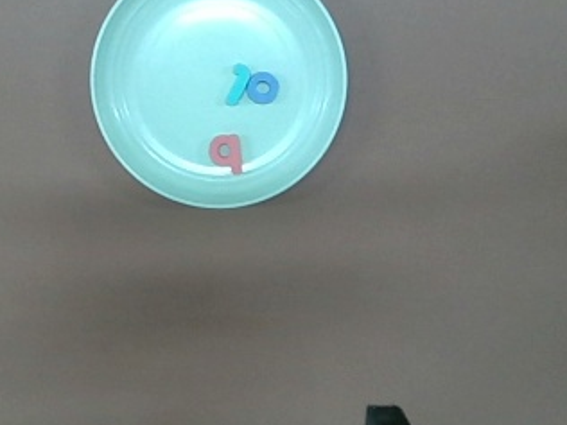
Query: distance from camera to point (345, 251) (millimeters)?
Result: approximately 597 mm
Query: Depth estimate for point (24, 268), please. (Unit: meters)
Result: approximately 0.578 m
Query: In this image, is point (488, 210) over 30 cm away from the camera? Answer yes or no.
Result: yes
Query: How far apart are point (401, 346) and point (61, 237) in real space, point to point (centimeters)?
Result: approximately 30.5 cm
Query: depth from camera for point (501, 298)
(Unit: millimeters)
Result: approximately 619 mm
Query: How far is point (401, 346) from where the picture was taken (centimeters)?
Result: approximately 62.3 cm
